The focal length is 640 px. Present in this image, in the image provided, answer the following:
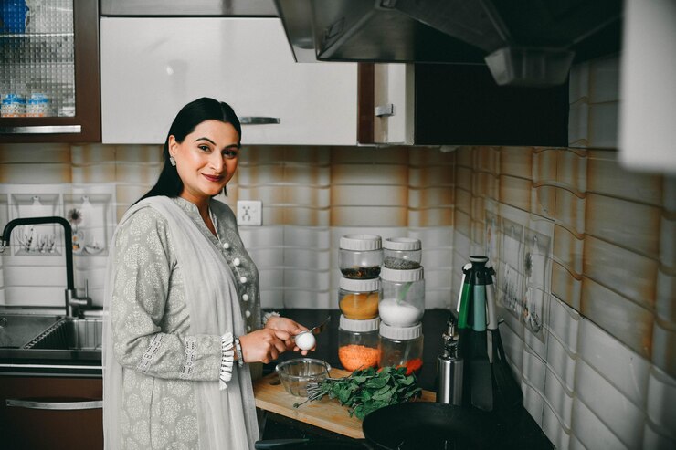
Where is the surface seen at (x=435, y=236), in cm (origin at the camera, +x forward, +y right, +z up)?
(252, 38, -5)

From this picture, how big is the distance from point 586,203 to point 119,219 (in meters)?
1.83

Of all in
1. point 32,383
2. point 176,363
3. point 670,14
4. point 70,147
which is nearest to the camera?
point 670,14

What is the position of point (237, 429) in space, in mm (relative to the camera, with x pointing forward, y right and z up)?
(1635, -254, -519)

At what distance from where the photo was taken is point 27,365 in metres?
1.88

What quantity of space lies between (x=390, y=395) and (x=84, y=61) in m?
1.38

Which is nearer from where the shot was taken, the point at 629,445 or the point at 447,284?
the point at 629,445

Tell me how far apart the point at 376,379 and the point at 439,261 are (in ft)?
3.61

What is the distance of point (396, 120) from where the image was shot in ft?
4.88

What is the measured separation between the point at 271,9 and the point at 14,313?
1.50 meters

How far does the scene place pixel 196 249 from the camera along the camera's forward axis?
1598 millimetres

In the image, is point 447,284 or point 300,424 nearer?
point 300,424

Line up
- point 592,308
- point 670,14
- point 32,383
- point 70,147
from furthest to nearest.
point 70,147 → point 32,383 → point 592,308 → point 670,14

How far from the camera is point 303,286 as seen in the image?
8.29ft

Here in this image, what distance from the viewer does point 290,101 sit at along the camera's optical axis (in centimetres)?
197

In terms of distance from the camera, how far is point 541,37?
0.73 metres

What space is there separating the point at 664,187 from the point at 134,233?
1.12m

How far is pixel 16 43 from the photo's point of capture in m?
2.09

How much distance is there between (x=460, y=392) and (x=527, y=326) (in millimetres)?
260

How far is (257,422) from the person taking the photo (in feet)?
5.52

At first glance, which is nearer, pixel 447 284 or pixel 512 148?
pixel 512 148

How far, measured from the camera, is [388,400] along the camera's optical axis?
143cm

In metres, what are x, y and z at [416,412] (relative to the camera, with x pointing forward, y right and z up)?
(1.31, 0.16, -0.38)
